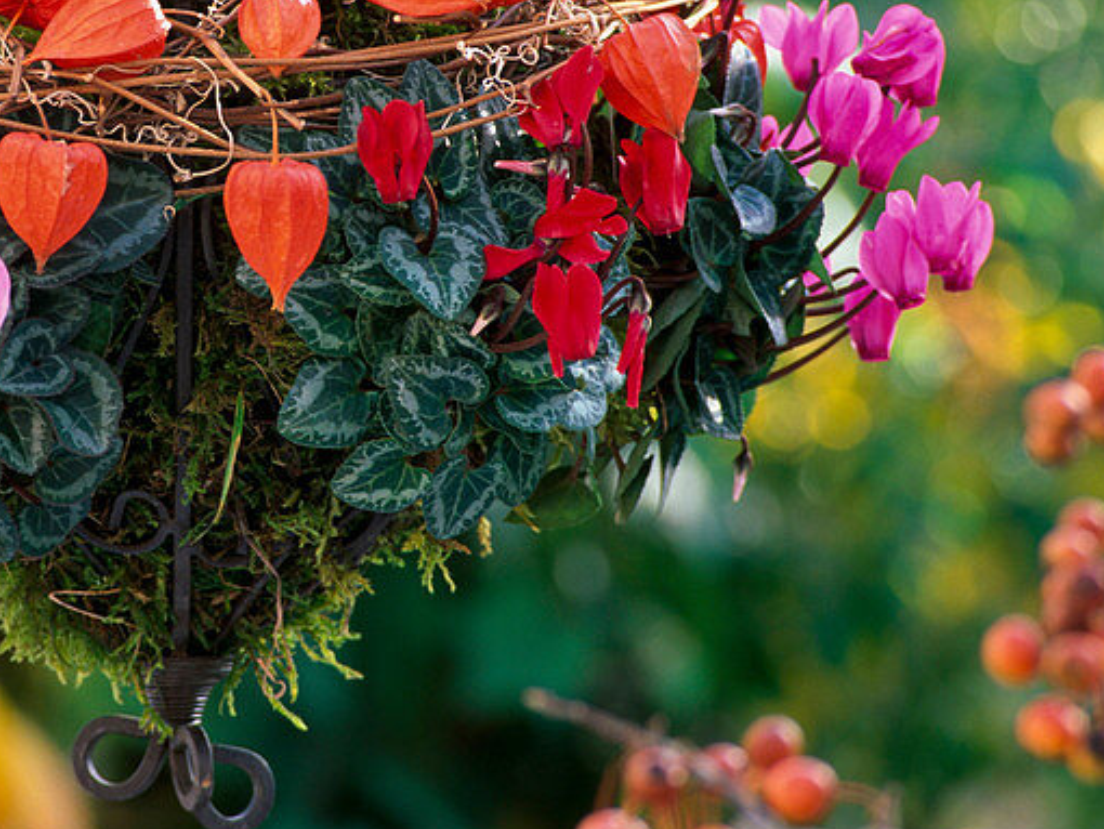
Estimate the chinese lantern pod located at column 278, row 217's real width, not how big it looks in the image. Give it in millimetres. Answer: 32 millimetres
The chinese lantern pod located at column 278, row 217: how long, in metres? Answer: 0.048 metres
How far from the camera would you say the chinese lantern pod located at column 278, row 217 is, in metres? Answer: 1.051 metres
